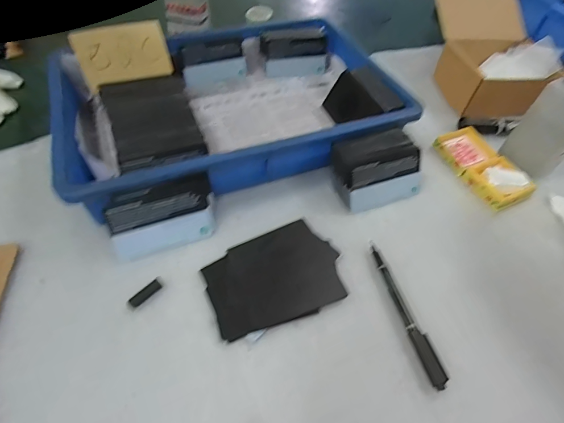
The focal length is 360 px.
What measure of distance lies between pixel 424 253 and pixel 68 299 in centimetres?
32.2

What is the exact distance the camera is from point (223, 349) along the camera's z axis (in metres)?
0.283

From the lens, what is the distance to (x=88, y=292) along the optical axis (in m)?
0.308

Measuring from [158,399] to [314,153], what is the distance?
10.10 inches

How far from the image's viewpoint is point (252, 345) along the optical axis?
0.287 meters

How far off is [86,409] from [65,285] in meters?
0.107

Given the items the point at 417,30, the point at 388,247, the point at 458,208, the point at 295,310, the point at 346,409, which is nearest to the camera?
the point at 346,409

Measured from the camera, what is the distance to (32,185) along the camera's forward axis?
0.372 meters

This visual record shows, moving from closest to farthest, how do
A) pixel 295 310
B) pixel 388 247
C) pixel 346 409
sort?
pixel 346 409 < pixel 295 310 < pixel 388 247

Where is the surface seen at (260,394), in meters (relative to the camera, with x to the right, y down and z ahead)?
(-0.016, 0.134, 0.265)

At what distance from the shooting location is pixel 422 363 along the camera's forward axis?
0.286 m

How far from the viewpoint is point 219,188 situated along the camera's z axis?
373 millimetres

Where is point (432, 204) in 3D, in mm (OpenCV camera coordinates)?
(159, -7, 381)

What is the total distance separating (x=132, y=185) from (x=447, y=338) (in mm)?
298

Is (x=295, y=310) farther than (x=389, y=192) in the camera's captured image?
No

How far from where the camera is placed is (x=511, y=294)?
12.97 inches

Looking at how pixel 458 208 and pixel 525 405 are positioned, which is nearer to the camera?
pixel 525 405

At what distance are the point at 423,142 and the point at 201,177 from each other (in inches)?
11.12

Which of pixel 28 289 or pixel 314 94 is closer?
pixel 28 289

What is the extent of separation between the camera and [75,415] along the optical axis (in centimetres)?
25.2

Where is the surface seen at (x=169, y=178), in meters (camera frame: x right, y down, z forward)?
(-0.101, -0.030, 0.326)

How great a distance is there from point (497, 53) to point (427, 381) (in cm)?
47.3

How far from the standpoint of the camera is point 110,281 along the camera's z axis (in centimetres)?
31.6
